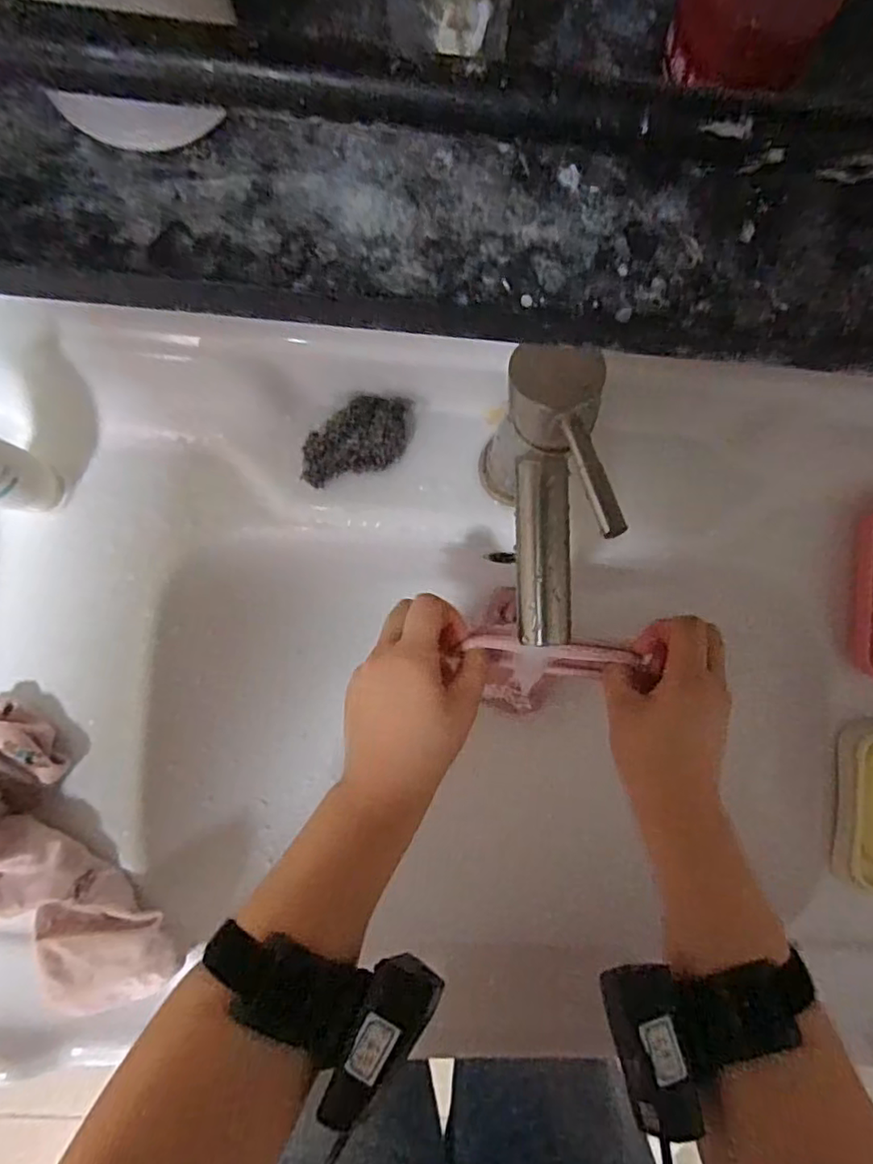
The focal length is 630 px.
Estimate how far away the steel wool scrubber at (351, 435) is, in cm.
42.3
